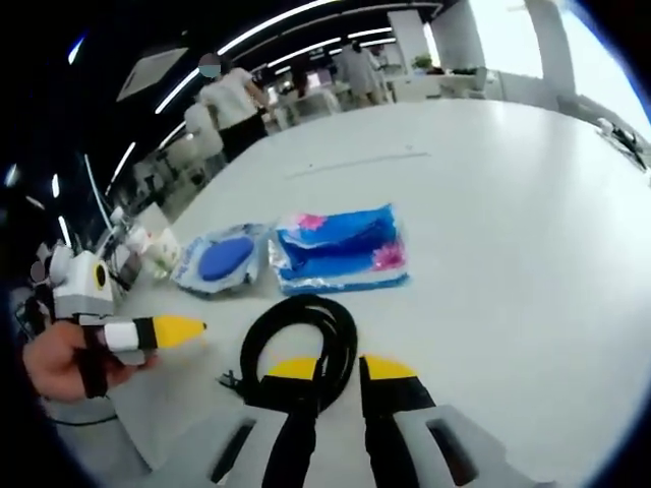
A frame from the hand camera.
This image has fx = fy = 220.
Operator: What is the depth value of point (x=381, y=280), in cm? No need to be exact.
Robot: 18 cm
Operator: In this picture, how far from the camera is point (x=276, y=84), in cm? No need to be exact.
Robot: 242 cm
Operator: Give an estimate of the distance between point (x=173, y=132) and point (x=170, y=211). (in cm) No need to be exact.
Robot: 171 cm
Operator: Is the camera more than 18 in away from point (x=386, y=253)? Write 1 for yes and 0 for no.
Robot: 0
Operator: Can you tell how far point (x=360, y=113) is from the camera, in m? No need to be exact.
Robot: 0.69 m
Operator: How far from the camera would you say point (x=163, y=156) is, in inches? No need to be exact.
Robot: 112 in
